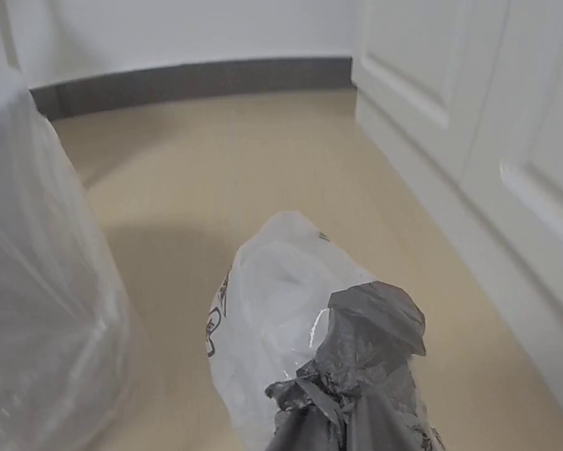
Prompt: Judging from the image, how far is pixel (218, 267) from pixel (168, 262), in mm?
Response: 63 mm

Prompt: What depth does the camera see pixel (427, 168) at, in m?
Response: 0.417 m

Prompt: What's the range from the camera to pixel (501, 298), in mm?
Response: 295 mm

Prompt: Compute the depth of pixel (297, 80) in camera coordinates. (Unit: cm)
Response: 80.4 cm

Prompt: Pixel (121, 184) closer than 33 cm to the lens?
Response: No

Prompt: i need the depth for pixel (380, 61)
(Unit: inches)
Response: 19.2 in

